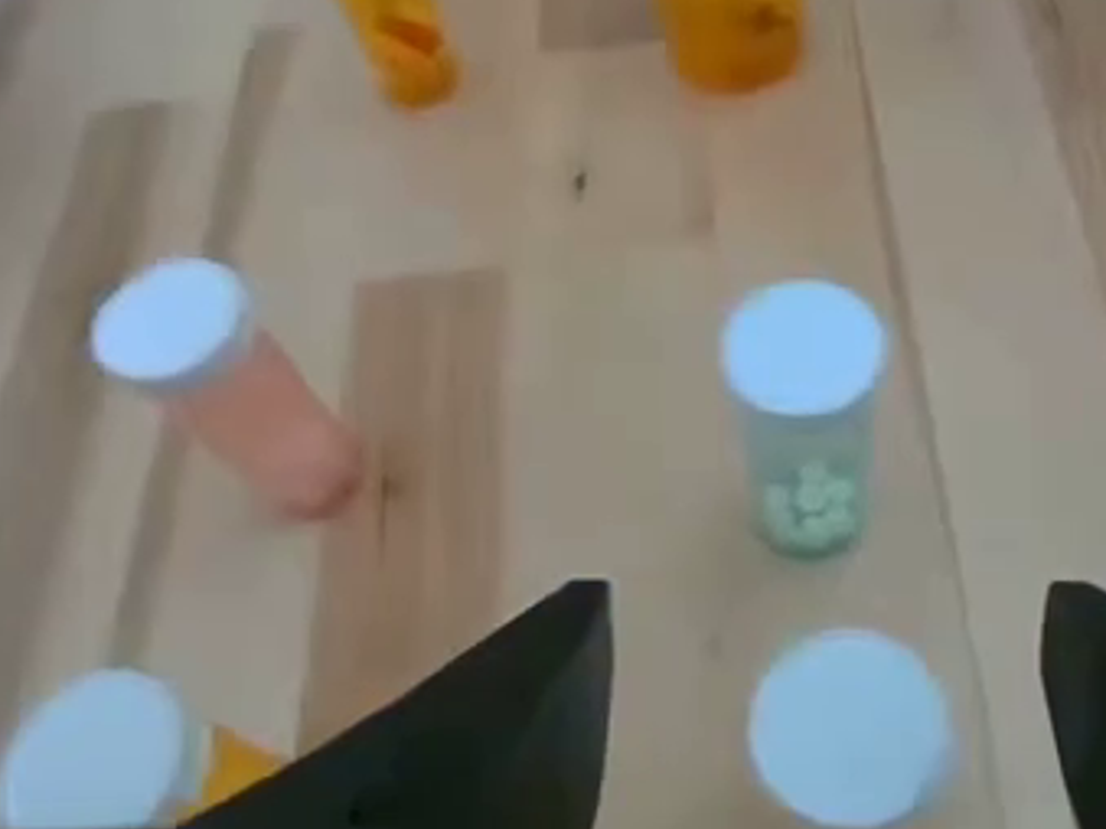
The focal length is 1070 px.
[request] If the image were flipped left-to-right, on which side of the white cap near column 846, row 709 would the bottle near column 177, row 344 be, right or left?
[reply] right
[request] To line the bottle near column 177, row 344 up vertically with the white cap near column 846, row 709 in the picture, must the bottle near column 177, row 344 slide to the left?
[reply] no
